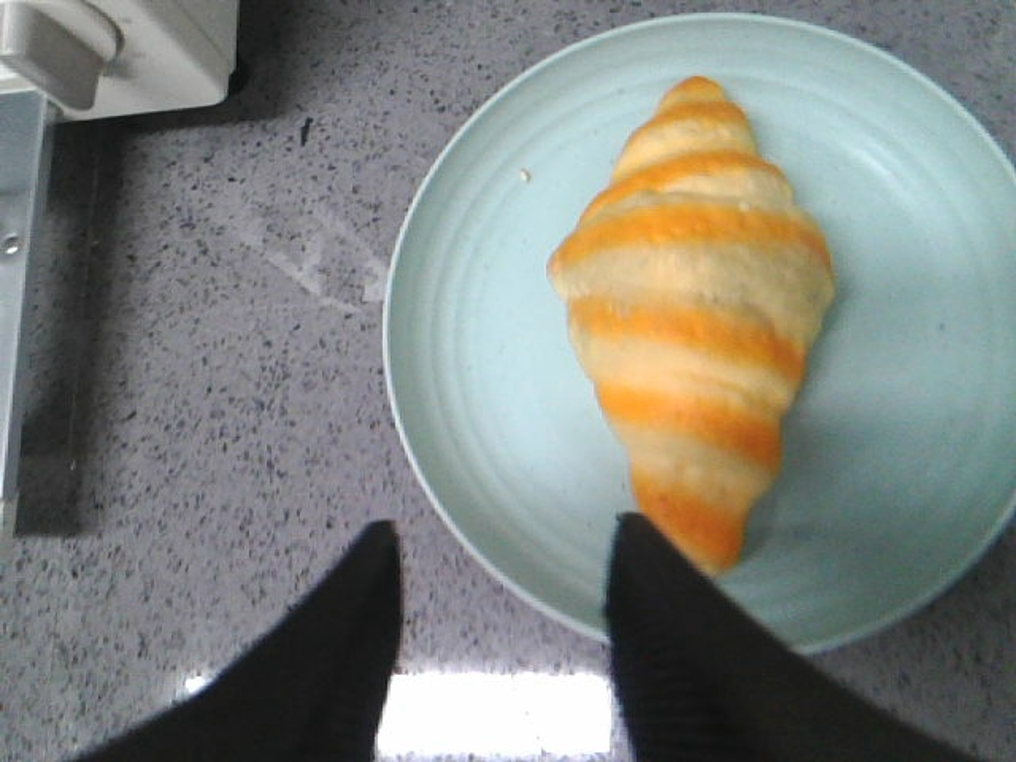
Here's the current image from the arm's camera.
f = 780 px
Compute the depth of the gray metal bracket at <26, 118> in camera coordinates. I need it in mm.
280
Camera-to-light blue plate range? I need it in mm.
235
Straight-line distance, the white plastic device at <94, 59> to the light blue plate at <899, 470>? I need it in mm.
278
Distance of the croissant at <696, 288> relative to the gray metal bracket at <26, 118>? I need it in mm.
243
